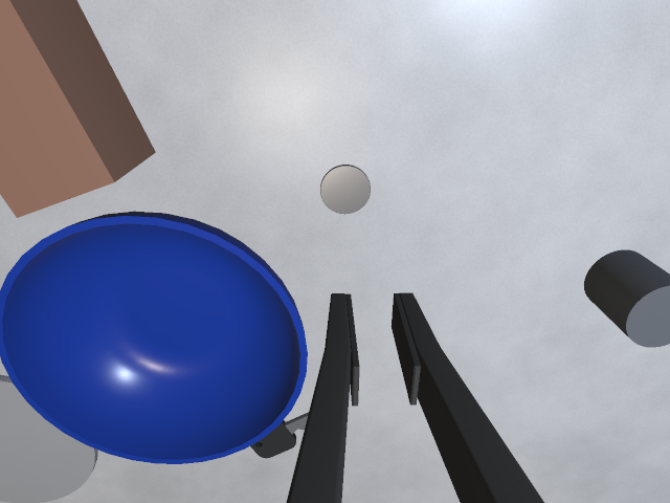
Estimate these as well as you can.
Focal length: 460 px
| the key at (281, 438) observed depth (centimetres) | 26 |
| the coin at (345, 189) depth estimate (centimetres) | 20 |
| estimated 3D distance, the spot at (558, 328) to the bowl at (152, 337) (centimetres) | 21 |
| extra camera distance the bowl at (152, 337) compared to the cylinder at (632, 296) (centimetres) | 3 |
